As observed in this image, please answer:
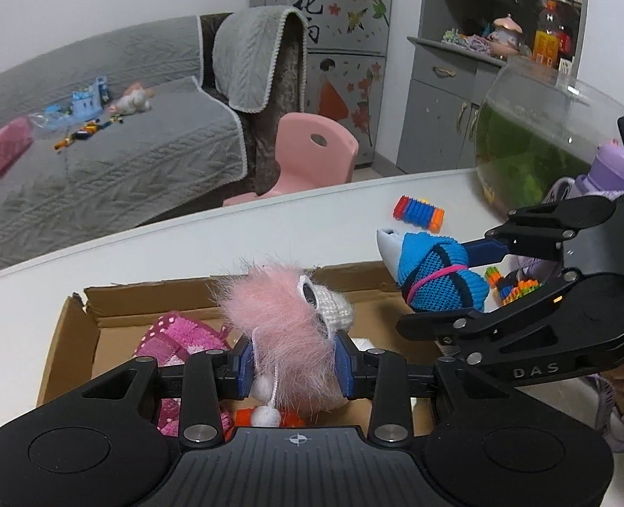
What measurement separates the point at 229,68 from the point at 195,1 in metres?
0.62

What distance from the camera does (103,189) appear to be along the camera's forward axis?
0.81 meters

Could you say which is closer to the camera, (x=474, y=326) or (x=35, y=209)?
(x=474, y=326)

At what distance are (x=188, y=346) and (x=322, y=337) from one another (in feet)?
0.28

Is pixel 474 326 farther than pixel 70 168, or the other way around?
pixel 70 168

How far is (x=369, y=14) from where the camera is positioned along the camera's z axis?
3.404 ft

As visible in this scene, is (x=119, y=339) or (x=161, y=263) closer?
(x=119, y=339)

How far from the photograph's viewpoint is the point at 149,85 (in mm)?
1102

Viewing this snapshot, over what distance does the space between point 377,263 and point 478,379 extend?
7.65 inches

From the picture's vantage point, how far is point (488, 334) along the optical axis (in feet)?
0.42

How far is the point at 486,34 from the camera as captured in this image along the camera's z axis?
968 mm

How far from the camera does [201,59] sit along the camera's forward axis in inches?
45.42

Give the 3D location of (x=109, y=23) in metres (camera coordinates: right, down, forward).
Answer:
(-0.870, -1.031, 0.941)

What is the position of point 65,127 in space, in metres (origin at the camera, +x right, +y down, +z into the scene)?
(-0.888, -0.474, 0.862)

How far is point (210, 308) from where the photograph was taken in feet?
0.85

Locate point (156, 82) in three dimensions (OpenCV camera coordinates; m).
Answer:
(-0.643, -0.730, 1.111)

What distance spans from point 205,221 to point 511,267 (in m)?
0.38

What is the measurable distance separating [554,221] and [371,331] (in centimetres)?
17.5

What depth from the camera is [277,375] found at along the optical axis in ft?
0.39

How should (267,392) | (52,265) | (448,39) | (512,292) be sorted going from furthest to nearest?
(448,39) > (52,265) > (512,292) > (267,392)

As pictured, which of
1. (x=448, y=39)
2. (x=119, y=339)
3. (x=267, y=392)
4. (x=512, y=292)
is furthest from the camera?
(x=448, y=39)

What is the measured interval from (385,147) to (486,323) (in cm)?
143.8

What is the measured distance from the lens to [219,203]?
106.7cm
